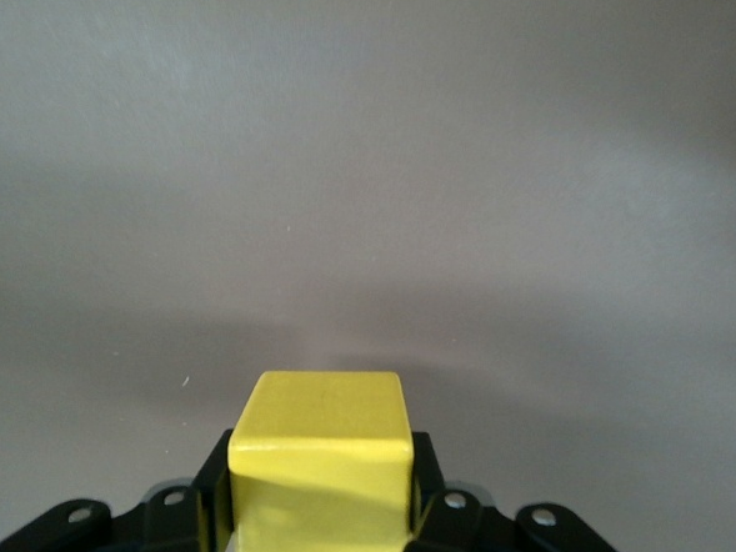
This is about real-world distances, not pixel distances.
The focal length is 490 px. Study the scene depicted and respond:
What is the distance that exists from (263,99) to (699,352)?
26.4 centimetres

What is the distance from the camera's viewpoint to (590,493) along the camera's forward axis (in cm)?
27.5

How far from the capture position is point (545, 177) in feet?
0.799

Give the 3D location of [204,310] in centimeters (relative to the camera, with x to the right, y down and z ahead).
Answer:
(-8.7, 1.8, 25.5)

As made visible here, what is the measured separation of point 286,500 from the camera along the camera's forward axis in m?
0.127

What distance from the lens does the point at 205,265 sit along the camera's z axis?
0.821 feet

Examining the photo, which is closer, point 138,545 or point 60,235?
point 138,545

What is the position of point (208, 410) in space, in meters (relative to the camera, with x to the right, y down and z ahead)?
(-0.089, 0.074, 0.265)

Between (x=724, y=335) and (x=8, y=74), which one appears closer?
(x=8, y=74)

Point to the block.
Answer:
(321, 462)

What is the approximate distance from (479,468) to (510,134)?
182mm

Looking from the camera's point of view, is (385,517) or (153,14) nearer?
(385,517)

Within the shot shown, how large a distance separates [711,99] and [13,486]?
16.88 inches

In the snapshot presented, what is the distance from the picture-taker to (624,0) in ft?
0.753

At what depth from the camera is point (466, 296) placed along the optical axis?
254 millimetres

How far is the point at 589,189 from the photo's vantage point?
0.803 ft

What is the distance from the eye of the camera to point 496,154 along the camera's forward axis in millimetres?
242

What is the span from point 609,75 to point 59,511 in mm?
272
